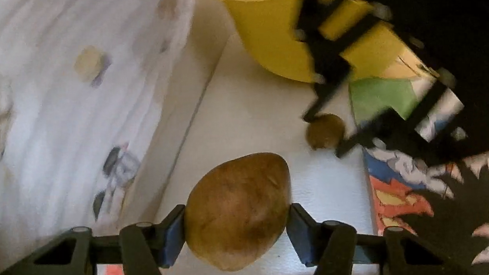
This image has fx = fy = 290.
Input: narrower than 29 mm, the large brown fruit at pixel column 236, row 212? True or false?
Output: false
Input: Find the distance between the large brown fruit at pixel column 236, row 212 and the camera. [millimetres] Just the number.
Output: 115
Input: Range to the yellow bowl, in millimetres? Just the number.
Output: 197
